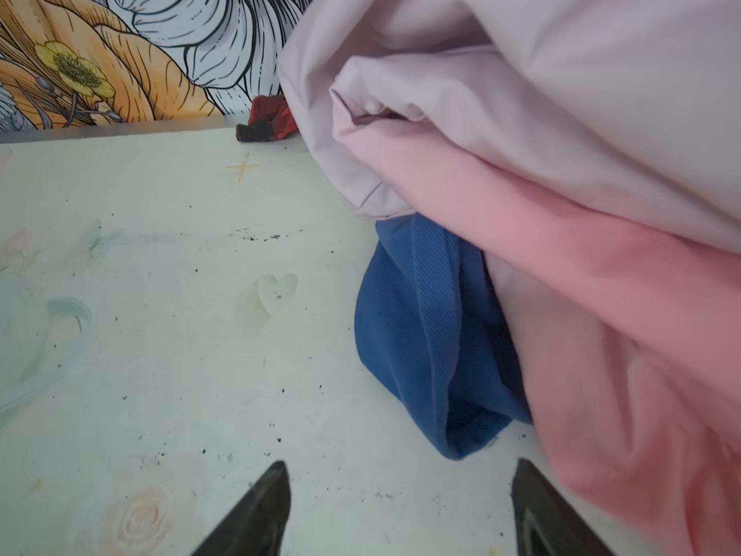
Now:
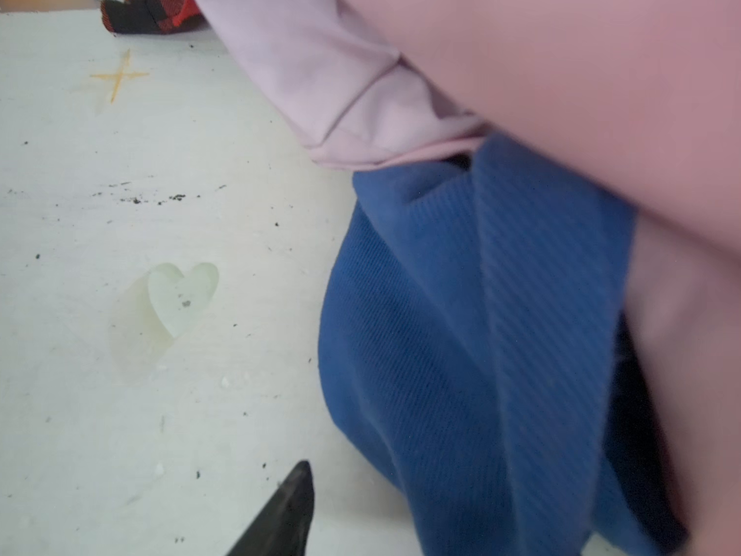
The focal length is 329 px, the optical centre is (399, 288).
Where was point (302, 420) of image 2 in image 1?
[343, 362]
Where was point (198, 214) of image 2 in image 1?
[287, 246]
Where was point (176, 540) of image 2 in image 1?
[270, 425]
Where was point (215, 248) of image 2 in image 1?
[296, 265]
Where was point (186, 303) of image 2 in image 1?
[279, 297]
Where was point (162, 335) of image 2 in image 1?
[265, 314]
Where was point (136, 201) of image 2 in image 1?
[252, 239]
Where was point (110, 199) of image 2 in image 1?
[237, 238]
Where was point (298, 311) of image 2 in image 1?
[342, 301]
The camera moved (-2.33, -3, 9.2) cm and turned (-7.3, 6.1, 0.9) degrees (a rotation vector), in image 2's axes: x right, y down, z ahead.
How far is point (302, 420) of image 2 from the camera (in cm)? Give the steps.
In image 1: (343, 362)
Lens distortion: small, but non-square pixels can throw off triangulation
Depth by eye ≈ 13.1 cm
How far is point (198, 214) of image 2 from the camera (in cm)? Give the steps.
In image 1: (287, 246)
Lens distortion: small
Without the rotation = (287, 246) rotated by (7.3, -6.1, -0.9) degrees = (242, 202)
Shift in x = 242 − 198 = 44 px
Pixels from centre = 242 − 399 = -157 px
Depth = (focal length × move right − pixels from centre × move ahead) ÷ shift = (329 × (-2.33) − (-157) × 9.2) ÷ 44 = (-766.57 − (-1444.4)) ÷ 44 = 677.83 ÷ 44 = 15.4 cm
